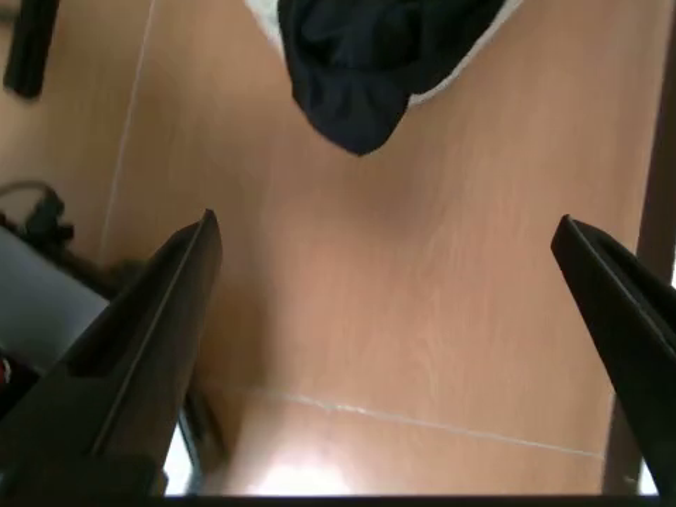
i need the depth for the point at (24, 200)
74.9 cm.

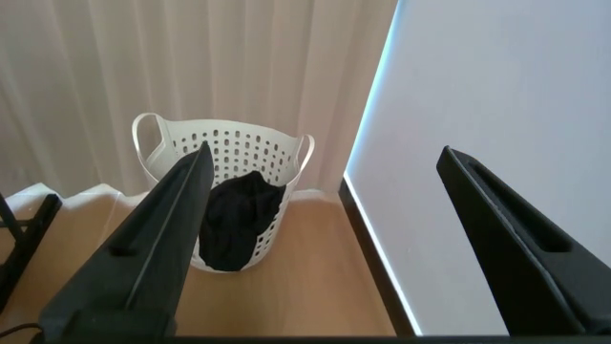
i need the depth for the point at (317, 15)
81.2 cm.

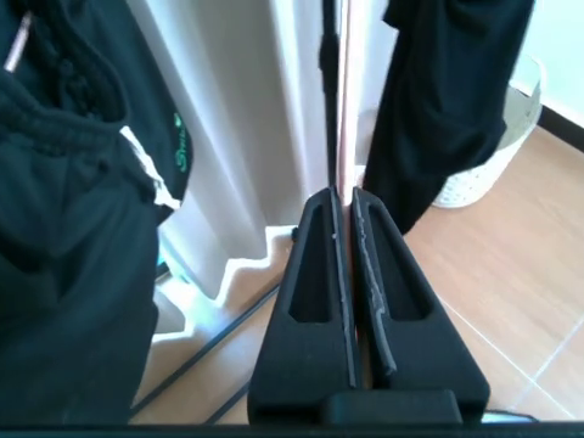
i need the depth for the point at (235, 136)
90.5 cm.

